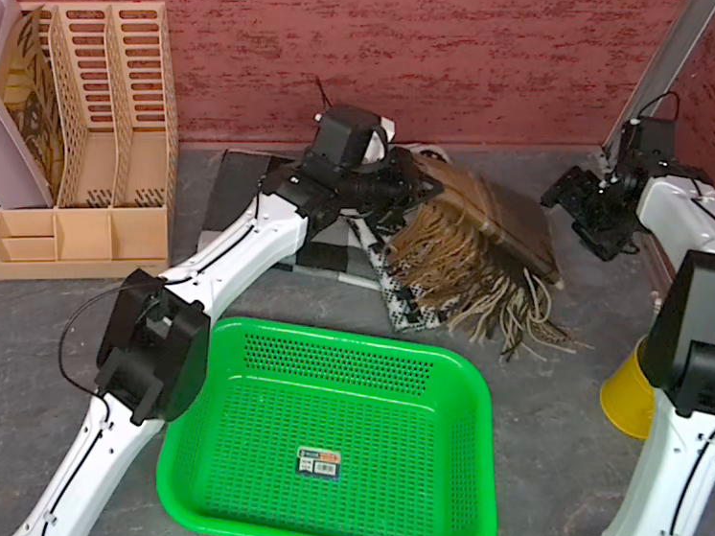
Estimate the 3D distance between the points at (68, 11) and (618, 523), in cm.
95.4
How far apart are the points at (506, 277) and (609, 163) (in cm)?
45.5
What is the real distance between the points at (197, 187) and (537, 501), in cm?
67.8
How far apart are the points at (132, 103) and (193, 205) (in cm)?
20.9
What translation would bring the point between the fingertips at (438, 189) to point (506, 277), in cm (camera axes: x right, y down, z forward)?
9.9, 12.1, 2.0
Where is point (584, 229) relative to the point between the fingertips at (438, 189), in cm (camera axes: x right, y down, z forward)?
19.9, 5.5, 0.4
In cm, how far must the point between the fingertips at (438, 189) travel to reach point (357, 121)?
21.7
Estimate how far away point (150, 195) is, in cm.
115.8
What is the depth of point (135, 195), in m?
1.154
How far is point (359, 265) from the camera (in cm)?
104.7
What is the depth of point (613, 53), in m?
1.121
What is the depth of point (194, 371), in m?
0.647
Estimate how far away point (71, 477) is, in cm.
65.8
